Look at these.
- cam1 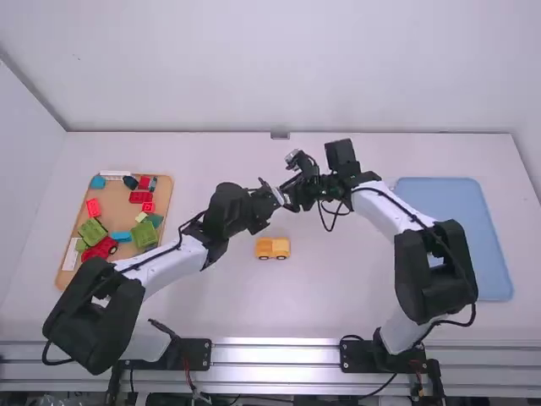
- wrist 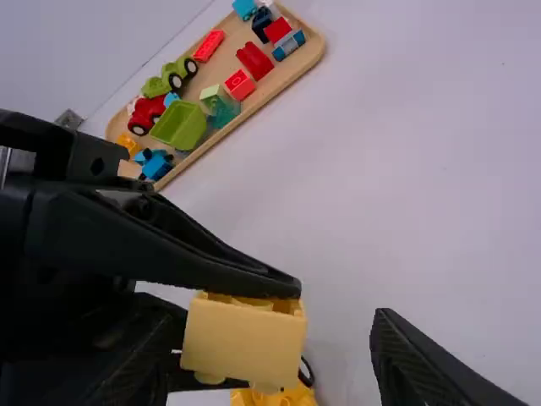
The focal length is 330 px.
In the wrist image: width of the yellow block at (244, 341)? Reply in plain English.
Just about 0.9 in.

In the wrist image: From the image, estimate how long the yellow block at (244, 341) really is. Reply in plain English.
I make the yellow block at (244, 341) about 1.3 in.

